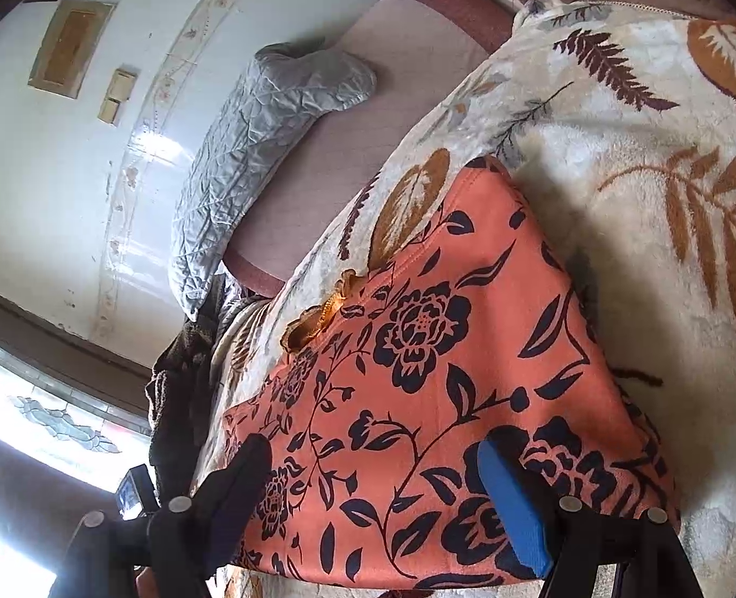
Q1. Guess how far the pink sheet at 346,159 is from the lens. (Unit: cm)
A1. 54.4 centimeters

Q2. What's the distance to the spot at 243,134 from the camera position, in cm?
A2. 47.5 centimeters

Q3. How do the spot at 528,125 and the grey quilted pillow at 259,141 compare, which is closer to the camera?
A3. the spot at 528,125

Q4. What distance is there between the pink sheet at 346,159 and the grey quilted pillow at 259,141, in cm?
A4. 15.4 centimeters

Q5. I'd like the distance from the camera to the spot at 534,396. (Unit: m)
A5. 0.118 meters

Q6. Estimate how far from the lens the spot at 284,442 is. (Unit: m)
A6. 0.271 meters

